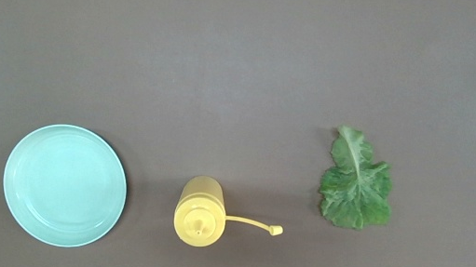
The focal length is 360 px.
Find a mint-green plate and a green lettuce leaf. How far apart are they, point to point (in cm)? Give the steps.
Mint-green plate: pixel (65, 181), depth ≈ 59.0 cm
Green lettuce leaf: pixel (355, 189), depth ≈ 57.1 cm
Offset in the image plane ≈ 46.8 cm
Depth offset = 59.0 - 57.1 = 1.9 cm
Distance = sqrt(offset in the image plane^2 + depth offset^2) = sqrt(46.8^2 + 1.9^2) = 46.8 cm
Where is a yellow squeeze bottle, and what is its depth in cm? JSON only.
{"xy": [199, 216], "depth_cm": 42.3}
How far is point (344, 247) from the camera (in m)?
0.60
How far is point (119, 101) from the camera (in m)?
0.58
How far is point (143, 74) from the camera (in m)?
0.57
